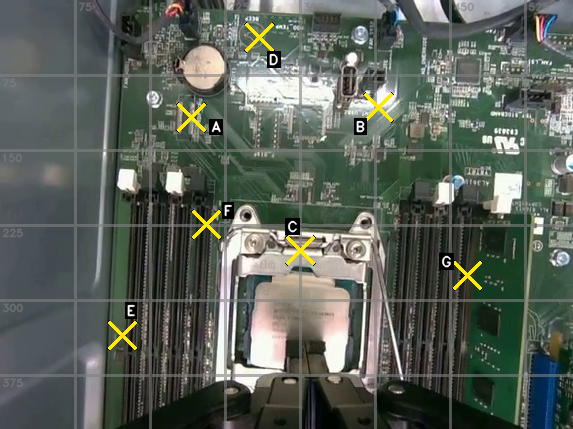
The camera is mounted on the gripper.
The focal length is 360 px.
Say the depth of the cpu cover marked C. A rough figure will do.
around 16 centimetres
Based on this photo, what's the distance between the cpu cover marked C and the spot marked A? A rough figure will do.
around 8 centimetres
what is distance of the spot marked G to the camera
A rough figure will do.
around 16 centimetres
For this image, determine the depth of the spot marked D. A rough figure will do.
around 17 centimetres
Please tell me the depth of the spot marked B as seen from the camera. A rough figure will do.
around 17 centimetres
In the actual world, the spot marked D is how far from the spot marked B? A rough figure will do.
around 6 centimetres
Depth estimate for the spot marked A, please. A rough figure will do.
around 17 centimetres
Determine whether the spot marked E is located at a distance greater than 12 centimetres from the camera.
yes
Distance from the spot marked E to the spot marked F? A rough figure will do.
around 7 centimetres
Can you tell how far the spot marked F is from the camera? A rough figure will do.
around 16 centimetres
